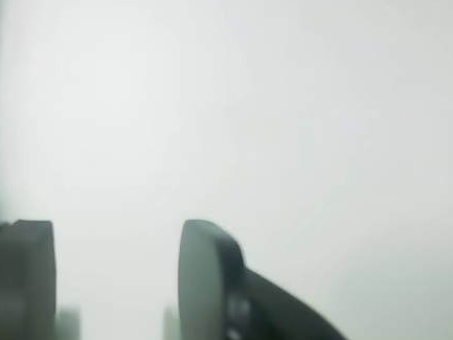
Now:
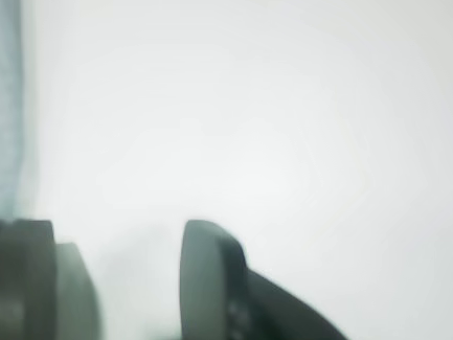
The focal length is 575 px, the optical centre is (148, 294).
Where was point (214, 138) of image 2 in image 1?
out of view
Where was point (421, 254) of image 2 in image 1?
out of view
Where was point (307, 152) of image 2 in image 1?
out of view
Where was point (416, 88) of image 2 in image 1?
out of view
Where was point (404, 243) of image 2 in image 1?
out of view
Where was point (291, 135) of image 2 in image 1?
out of view
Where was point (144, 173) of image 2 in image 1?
out of view
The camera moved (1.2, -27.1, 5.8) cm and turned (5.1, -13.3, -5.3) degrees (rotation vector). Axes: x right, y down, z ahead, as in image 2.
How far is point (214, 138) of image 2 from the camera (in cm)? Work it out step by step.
Same point in image 1: out of view, so can't triangulate
Depth ≈ 13.8 cm
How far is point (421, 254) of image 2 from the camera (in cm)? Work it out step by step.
Same point in image 1: out of view, so can't triangulate
Depth ≈ 12.9 cm
